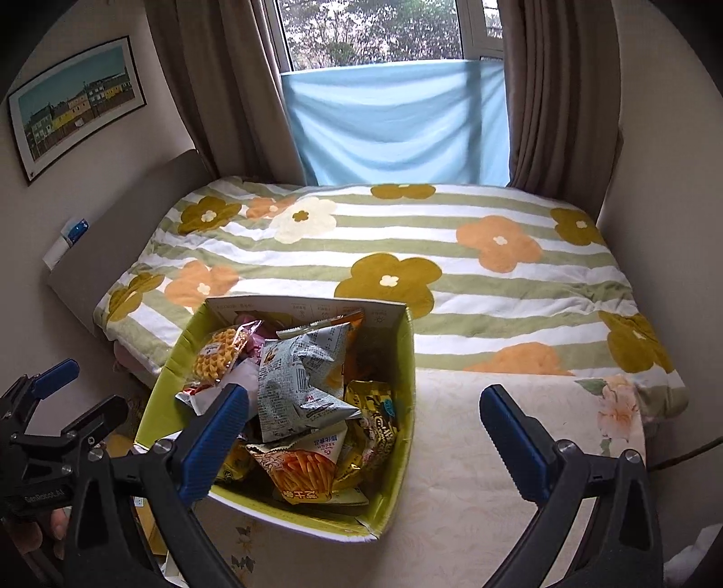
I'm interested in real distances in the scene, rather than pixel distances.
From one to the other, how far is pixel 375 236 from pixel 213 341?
0.618 m

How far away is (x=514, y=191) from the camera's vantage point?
0.889 m

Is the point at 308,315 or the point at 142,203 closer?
the point at 308,315

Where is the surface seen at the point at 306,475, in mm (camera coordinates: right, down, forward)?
(-48, 144, 204)

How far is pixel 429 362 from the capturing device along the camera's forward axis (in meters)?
0.536

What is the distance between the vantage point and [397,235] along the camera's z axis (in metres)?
0.815

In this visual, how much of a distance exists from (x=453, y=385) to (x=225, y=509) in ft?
1.181

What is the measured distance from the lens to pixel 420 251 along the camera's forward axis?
0.757 m

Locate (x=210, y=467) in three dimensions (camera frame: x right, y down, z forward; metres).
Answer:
(-0.053, 0.056, 0.075)

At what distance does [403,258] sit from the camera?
2.456 feet

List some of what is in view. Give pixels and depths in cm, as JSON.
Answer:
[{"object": "light blue cloth", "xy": [393, 122], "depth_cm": 105.0}, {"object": "flower-patterned striped blanket", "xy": [407, 235], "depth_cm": 80.7}, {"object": "cream floral cloth", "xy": [497, 475], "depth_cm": 24.8}, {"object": "yellow-and-black packet", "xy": [375, 412], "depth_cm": 25.0}, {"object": "grey printed snack bag", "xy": [303, 380], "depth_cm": 23.5}, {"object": "orange fries-print bag", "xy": [303, 475], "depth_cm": 20.4}]

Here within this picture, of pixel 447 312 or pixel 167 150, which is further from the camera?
pixel 167 150

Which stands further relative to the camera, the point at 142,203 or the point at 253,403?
the point at 142,203

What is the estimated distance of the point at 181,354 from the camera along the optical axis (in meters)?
0.308

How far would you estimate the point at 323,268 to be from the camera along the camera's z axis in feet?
2.513

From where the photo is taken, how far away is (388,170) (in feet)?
3.987

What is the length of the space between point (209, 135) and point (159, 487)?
1.511m

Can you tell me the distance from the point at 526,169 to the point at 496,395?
3.831 ft
